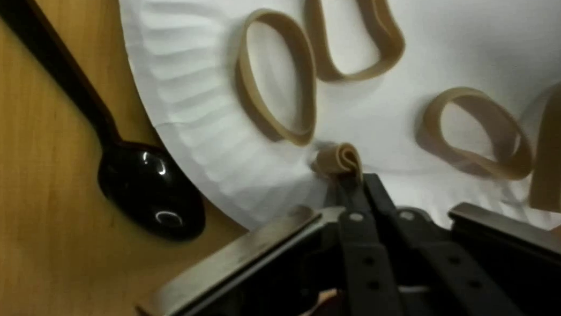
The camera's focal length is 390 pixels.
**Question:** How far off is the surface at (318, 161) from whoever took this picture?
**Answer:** 16.8 cm

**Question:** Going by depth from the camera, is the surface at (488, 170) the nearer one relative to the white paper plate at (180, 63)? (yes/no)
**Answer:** no

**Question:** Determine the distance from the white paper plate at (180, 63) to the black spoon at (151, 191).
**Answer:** 5.7 cm

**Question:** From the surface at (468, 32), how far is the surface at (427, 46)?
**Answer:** 1.7 cm

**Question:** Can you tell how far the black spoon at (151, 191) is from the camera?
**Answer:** 16.9 cm

